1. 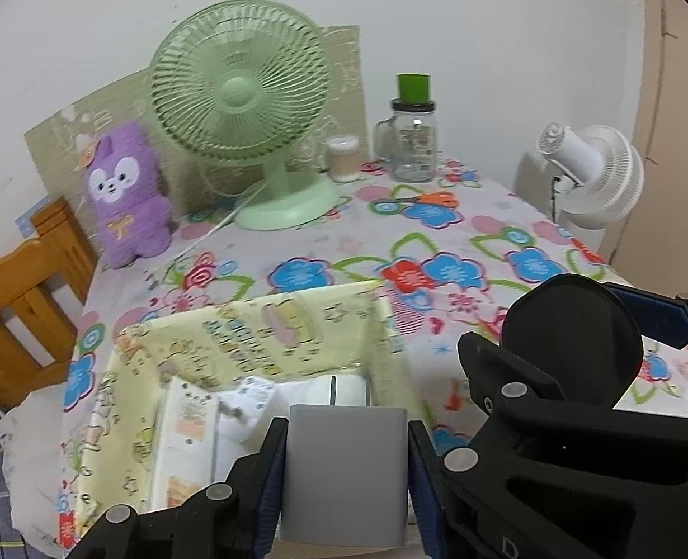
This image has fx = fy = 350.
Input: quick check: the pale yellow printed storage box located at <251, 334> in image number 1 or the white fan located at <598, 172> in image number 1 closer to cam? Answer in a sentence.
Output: From the camera's viewpoint, the closer of the pale yellow printed storage box located at <251, 334> in image number 1 and the white fan located at <598, 172> in image number 1 is the pale yellow printed storage box.
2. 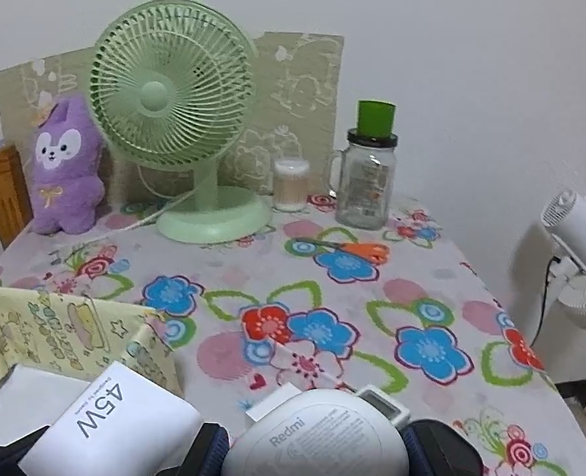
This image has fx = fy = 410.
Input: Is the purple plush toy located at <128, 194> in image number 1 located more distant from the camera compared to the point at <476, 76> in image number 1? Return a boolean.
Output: False
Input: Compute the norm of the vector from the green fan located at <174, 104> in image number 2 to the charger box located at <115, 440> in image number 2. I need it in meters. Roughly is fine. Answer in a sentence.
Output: Going straight from the green fan located at <174, 104> in image number 2 to the charger box located at <115, 440> in image number 2 covers 0.38 m.
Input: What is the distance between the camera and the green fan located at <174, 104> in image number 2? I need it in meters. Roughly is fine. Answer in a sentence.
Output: Measured from the camera, the green fan located at <174, 104> in image number 2 is 0.42 m away.
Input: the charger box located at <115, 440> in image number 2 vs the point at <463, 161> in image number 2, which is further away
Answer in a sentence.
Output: Of the charger box located at <115, 440> in image number 2 and the point at <463, 161> in image number 2, the one with the larger depth is the point at <463, 161> in image number 2.
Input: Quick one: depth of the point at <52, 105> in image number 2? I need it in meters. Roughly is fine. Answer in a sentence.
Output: The distance between the lens and the point at <52, 105> in image number 2 is 0.56 m.
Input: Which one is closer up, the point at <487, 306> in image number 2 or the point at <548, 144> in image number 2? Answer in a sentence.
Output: Comparing the point at <487, 306> in image number 2 and the point at <548, 144> in image number 2, the smaller distance from the camera belongs to the point at <487, 306> in image number 2.
